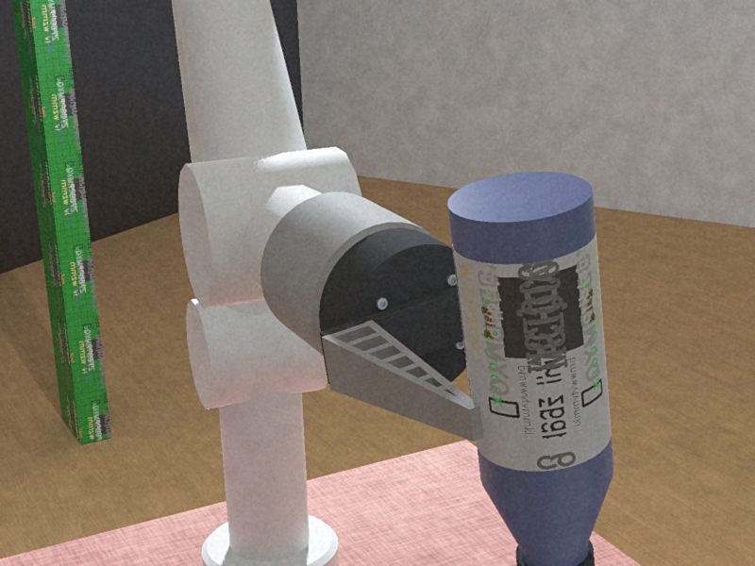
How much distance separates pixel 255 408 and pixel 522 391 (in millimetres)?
460

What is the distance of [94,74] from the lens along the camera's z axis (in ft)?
13.605

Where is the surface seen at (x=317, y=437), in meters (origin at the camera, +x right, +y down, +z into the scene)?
(-0.126, 0.325, 2.786)

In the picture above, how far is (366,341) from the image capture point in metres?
0.525

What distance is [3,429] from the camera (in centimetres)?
287.8

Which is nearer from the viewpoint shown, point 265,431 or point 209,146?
point 209,146

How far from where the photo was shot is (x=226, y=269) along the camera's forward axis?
65.6cm

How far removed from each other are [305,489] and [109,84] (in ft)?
11.322

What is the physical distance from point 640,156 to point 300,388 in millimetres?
3558

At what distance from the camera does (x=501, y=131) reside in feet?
15.017

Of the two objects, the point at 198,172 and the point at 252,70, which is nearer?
the point at 198,172

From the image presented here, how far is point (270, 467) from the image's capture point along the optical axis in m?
0.909

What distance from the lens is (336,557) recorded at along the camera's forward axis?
0.950 metres

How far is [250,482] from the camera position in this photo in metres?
0.913

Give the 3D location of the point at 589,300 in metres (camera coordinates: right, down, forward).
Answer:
(0.072, 0.006, 0.452)

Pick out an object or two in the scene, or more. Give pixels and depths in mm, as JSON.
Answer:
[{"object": "bottle", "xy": [536, 357], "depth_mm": 450}]

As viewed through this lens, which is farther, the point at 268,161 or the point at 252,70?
the point at 252,70

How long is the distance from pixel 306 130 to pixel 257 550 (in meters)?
4.214
